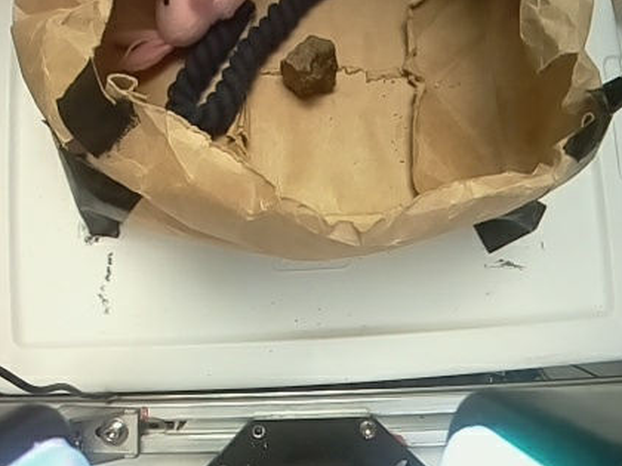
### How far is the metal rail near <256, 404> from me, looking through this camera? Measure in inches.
10.6

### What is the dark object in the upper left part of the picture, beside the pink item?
A thick twisted rope

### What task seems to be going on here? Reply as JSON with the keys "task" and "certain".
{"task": "picking objects out of, or placing them into, an open brown paper bag", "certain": false}

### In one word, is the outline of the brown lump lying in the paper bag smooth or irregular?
Irregular

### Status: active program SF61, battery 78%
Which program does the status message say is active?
The active program is SF61.

